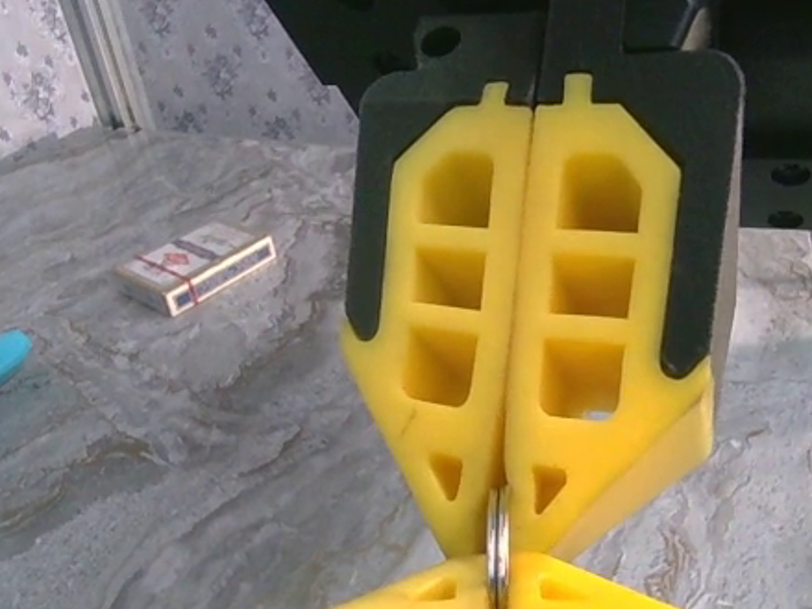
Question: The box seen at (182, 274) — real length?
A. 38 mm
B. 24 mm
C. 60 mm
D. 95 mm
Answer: D

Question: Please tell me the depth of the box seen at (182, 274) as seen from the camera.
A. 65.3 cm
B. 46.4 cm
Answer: B

